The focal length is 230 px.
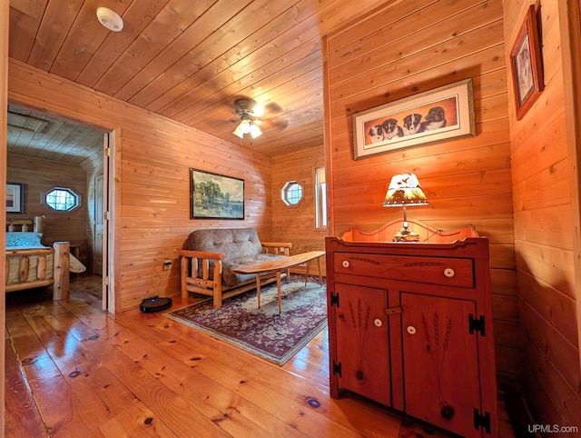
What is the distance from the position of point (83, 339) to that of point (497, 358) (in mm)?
2935

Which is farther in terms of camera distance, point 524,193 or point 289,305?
point 289,305

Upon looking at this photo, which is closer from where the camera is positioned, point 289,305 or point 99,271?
point 289,305

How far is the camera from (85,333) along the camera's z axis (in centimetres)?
202

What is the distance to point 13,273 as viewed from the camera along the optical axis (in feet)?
8.86

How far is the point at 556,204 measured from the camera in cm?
85

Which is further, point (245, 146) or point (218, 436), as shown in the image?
point (245, 146)

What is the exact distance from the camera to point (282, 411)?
1.15 meters

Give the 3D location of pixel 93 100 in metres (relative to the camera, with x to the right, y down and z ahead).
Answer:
(-2.07, -1.25, 2.43)

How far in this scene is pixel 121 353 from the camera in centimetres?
169

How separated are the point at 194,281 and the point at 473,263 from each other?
112 inches

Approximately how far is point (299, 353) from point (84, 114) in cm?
305

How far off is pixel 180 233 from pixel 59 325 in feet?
4.78

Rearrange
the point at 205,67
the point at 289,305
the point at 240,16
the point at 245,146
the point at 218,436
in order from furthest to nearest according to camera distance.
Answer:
the point at 245,146, the point at 289,305, the point at 205,67, the point at 240,16, the point at 218,436

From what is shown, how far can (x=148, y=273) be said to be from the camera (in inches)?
111

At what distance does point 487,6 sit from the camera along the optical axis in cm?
127

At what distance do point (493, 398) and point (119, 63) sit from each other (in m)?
3.32

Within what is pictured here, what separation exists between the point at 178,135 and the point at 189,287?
206 cm

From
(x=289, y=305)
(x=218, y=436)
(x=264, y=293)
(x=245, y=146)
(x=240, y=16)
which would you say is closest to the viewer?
(x=218, y=436)

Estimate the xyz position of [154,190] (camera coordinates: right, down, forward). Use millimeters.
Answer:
(-1717, -362, 2924)

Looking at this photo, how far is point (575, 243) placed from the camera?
71 cm

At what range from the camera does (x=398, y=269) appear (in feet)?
3.52

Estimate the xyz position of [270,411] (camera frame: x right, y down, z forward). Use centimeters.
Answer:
(-10, 96, 115)
